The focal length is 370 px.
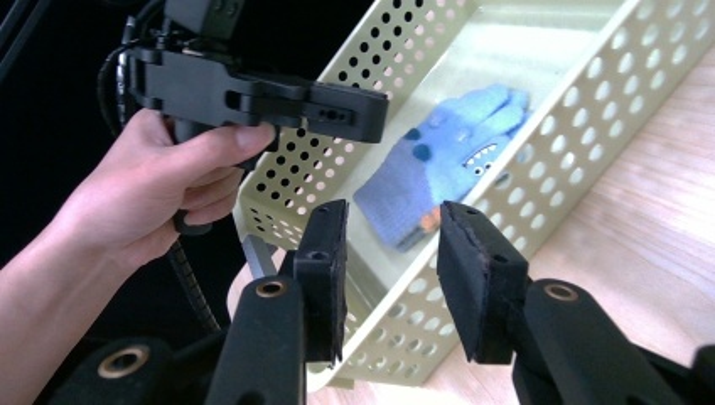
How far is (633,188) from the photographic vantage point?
0.615ft

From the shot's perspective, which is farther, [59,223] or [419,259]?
[59,223]

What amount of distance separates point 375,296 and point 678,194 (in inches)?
7.31

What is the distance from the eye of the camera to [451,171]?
0.799 feet

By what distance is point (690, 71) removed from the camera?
19.3 cm

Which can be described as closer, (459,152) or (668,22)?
(668,22)

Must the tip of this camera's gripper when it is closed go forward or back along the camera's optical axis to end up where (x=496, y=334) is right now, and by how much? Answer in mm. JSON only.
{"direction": "back", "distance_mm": 47}

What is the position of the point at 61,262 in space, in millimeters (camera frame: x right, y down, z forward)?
(-170, 35, 210)

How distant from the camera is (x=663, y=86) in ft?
0.611

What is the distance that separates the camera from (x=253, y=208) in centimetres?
31.8

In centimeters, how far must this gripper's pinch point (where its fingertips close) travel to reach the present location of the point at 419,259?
4.9

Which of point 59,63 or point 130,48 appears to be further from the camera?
point 59,63

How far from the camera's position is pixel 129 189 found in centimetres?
19.8

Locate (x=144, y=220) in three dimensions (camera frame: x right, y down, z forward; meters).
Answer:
(-0.122, 0.010, 0.208)

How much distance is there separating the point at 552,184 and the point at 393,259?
5.01 inches

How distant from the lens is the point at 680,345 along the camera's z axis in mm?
150

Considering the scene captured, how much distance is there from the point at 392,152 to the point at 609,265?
0.153 meters

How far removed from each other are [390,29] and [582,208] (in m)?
0.210

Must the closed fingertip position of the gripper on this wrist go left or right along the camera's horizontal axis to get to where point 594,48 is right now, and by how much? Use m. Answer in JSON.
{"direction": "right", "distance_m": 0.085}

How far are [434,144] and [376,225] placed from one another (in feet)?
0.232

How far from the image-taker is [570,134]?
0.548ft

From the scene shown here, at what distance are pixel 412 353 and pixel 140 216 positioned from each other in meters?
0.168

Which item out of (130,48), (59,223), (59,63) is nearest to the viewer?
(130,48)

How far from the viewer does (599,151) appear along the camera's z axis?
0.188m

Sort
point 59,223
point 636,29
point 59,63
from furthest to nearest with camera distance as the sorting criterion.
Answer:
point 59,63 > point 59,223 > point 636,29

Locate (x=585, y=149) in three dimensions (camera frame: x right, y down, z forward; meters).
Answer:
(0.113, -0.026, 0.179)

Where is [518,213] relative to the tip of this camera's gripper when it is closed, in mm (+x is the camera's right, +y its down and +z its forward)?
(69, -1, 65)
